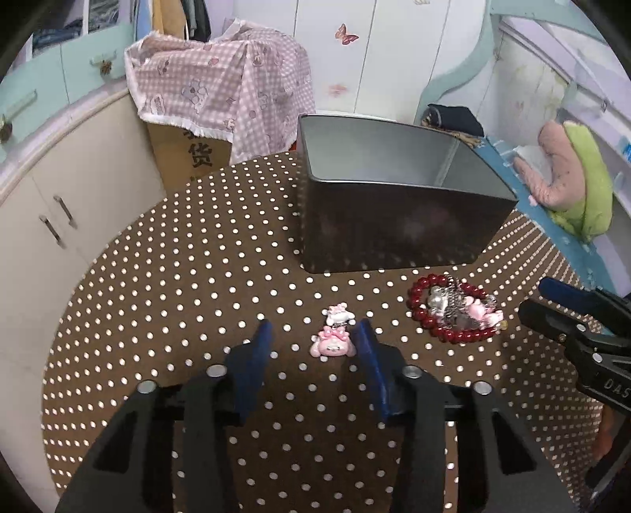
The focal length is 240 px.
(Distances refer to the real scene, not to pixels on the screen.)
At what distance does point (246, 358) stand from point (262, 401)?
43 mm

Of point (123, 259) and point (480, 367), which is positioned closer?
point (480, 367)

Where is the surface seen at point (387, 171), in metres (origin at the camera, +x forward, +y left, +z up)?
(0.203, -0.063, 0.085)

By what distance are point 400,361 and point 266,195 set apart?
0.17m

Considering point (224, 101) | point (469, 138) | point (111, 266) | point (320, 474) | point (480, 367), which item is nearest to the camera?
point (320, 474)

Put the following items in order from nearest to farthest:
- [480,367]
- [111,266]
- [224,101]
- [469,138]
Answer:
[480,367] → [111,266] → [224,101] → [469,138]

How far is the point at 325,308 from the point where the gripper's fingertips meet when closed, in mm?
16

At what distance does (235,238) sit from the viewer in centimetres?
17.0

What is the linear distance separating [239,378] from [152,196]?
3.409 ft

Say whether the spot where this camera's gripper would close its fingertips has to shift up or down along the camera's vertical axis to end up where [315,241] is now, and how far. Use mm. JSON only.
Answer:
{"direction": "up", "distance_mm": 48}

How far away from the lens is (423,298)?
15.0 centimetres

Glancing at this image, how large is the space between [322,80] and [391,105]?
1.453 feet

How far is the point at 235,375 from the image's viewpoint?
73 millimetres

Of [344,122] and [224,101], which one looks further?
[224,101]

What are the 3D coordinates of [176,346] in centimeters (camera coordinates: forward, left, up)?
(11.9, 8.1, -4.7)

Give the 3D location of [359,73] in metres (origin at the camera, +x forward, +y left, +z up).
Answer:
(1.066, -0.241, 1.095)

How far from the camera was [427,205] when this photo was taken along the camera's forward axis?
0.12 meters

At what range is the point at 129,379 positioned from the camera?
0.329ft

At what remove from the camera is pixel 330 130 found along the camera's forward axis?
0.549 ft

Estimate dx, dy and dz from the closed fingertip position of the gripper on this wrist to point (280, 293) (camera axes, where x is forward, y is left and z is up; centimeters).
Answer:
(1.6, 2.2, 1.7)

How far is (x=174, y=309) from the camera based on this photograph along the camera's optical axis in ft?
0.43

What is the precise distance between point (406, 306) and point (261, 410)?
10.6cm

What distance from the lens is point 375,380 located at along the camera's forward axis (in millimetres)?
75

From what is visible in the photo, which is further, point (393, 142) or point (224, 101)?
point (224, 101)

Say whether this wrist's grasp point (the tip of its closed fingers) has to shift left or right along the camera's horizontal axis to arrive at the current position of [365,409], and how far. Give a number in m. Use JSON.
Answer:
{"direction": "right", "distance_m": 0.025}

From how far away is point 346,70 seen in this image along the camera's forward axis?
1.06 meters

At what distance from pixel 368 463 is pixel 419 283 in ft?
0.38
